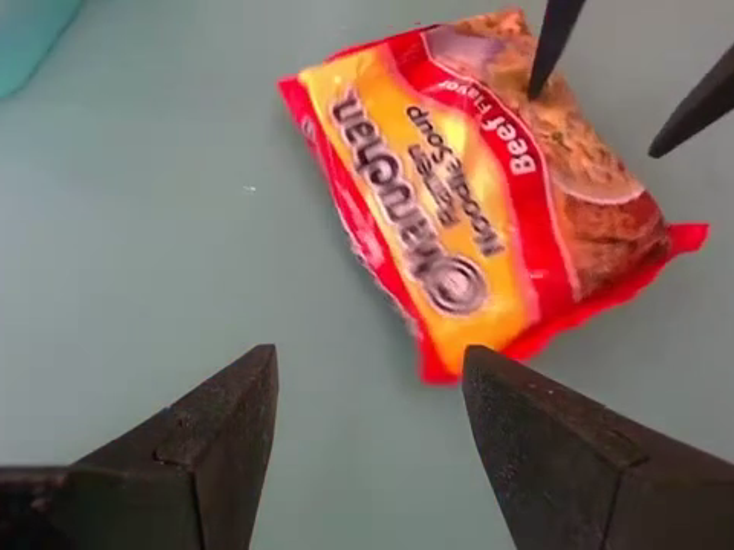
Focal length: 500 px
The arm's lateral step to align the jaws with the orange-red Maruchan noodle packet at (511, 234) is 52 mm to the right.
In the pointing direction, the distance still to close between the jaws and the orange-red Maruchan noodle packet is 66 mm.
In the wrist view, the vertical jog that puts the tool tip in line with the orange-red Maruchan noodle packet is 13 mm up.
